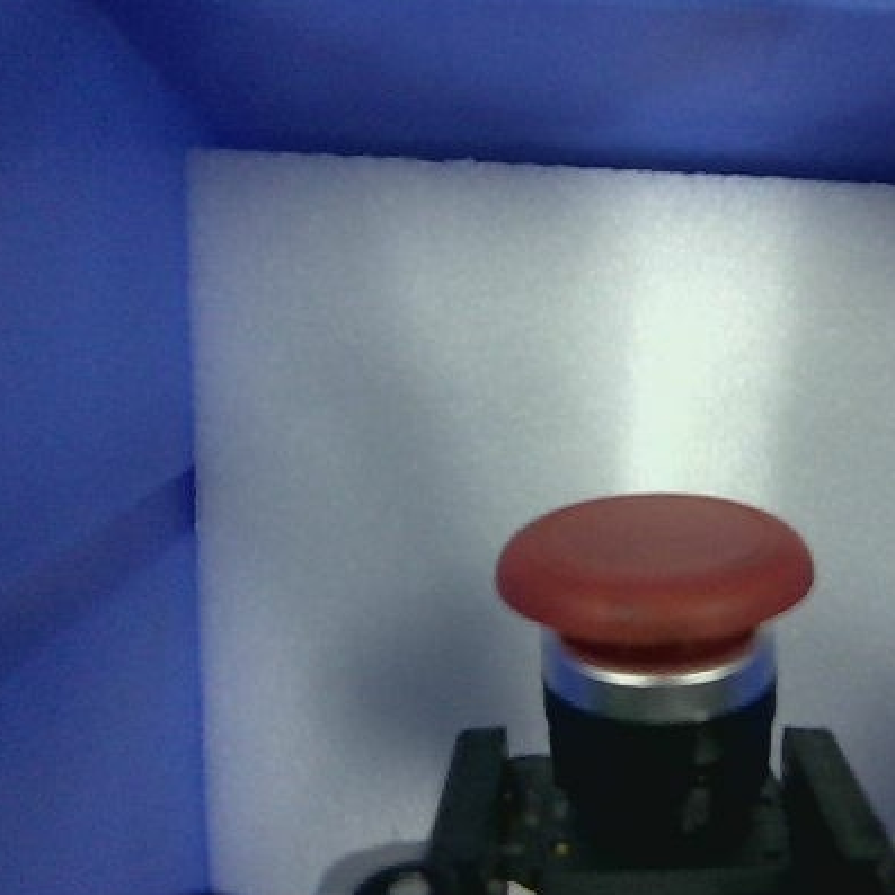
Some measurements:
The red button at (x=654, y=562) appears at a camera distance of 140 millimetres.
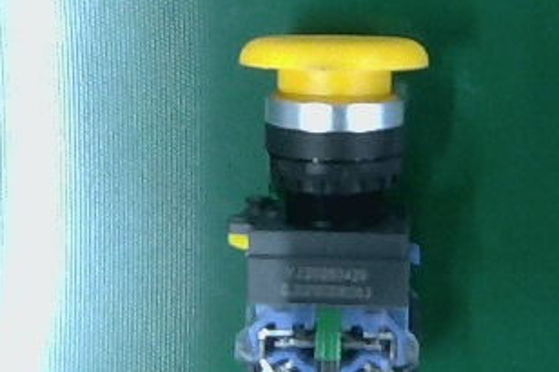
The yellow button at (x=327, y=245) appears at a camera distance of 176 millimetres.
